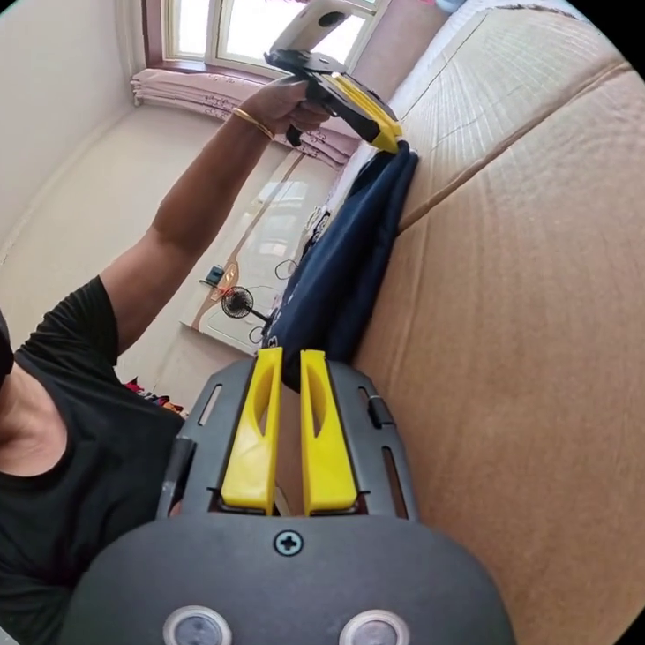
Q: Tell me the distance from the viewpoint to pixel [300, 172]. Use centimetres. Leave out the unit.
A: 197.4
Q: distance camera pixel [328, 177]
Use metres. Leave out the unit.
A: 2.008
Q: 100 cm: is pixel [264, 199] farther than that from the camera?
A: Yes
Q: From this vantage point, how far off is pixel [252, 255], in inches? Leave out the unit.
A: 64.5
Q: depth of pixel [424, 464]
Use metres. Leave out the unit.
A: 0.081
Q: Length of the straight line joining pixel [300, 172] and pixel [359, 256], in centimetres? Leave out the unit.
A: 218.4
